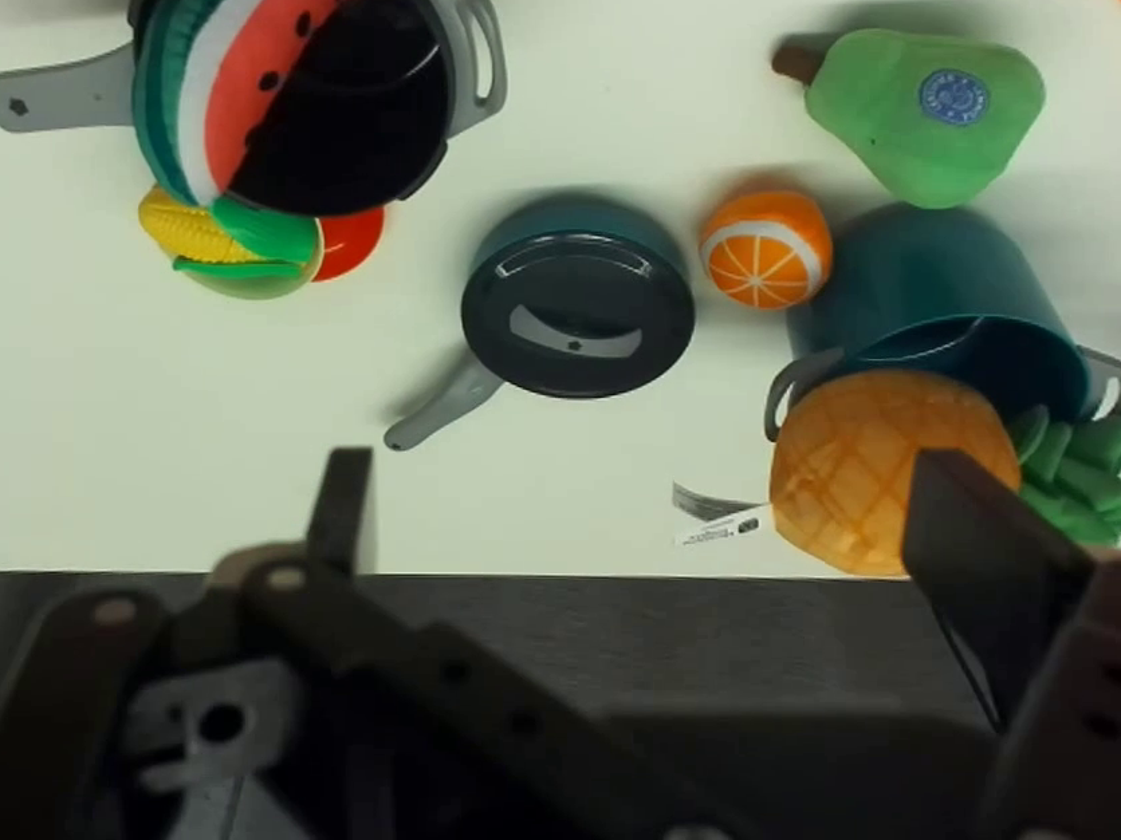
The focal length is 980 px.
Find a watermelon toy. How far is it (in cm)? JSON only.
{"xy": [239, 14], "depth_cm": 32.0}
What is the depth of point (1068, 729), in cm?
8.4
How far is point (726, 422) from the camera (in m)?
0.564
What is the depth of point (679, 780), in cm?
7.7
